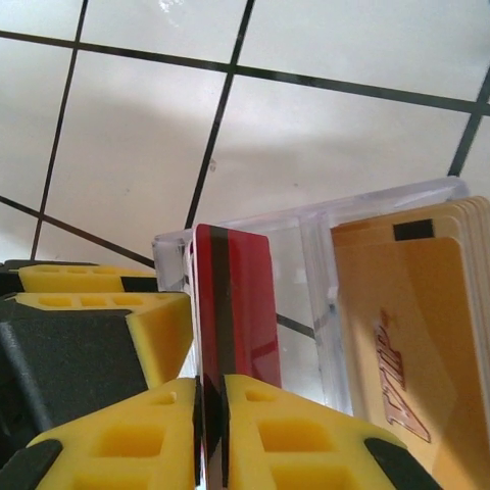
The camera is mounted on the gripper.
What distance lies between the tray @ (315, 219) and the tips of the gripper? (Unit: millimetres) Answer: Around 100 mm, I'd say.
